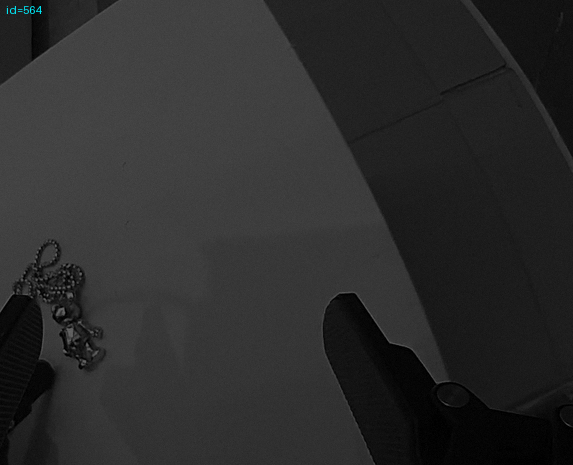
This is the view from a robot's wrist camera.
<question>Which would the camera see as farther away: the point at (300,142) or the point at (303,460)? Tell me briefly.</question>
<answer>The point at (300,142).</answer>
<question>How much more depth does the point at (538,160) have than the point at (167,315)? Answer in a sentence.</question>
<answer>The point at (538,160) sits 0.379 meters further back.</answer>
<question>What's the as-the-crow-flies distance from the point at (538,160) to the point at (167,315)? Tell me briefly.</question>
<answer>Around 0.569 meters, point to point.</answer>
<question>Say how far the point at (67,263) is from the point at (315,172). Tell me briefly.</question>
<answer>0.131 meters or so.</answer>
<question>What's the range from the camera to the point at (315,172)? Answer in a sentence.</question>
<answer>It's 0.189 meters away.</answer>
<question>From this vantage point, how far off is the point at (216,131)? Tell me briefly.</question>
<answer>Maybe 0.209 meters.</answer>
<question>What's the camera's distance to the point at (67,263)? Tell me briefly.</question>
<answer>About 0.216 meters.</answer>
